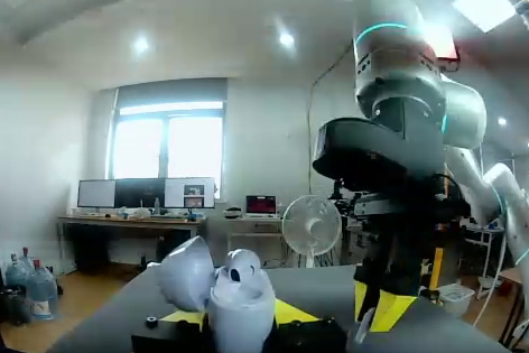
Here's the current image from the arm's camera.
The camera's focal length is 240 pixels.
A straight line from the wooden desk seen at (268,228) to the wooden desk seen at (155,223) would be 1.21 m long.
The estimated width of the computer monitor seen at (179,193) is 0.32 m.
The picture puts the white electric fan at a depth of 1.17 m.
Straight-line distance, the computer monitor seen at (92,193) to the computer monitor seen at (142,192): 0.69 m.
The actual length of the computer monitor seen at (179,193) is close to 0.55 m.
